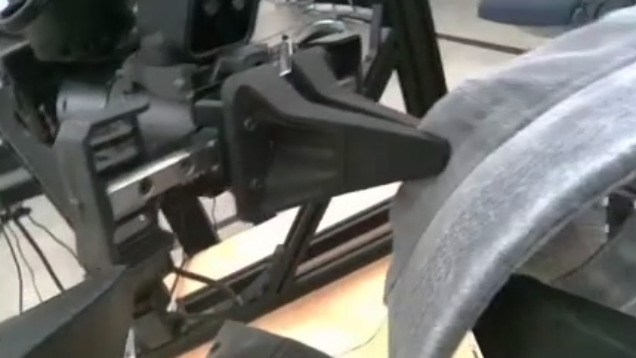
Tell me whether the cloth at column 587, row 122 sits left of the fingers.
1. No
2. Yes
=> 1
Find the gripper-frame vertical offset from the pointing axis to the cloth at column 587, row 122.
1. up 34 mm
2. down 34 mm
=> 1
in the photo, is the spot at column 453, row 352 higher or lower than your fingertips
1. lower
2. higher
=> 1
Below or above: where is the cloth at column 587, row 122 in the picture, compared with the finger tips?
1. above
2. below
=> 1
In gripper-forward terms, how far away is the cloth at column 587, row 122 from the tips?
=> 13 mm
